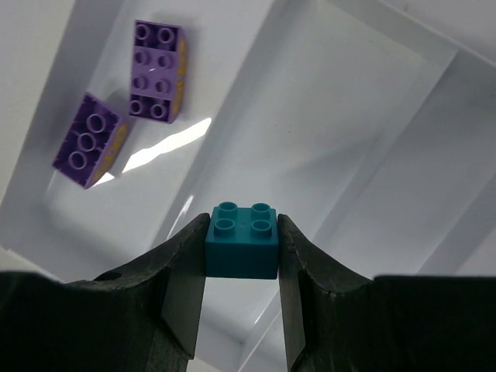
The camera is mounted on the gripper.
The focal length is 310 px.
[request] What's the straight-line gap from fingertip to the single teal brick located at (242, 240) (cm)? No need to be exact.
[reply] About 2 centimeters.
